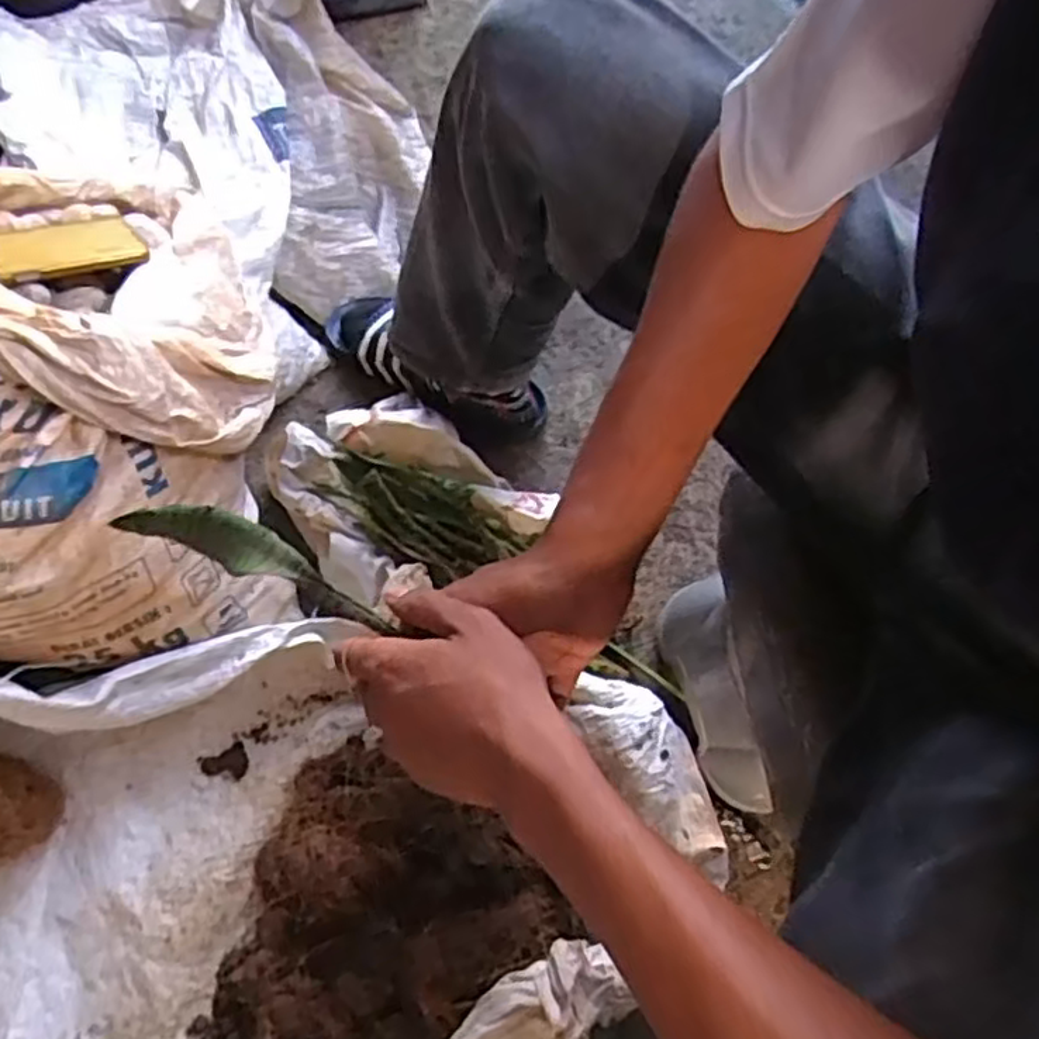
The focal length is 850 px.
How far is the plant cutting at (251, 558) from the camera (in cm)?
51.5
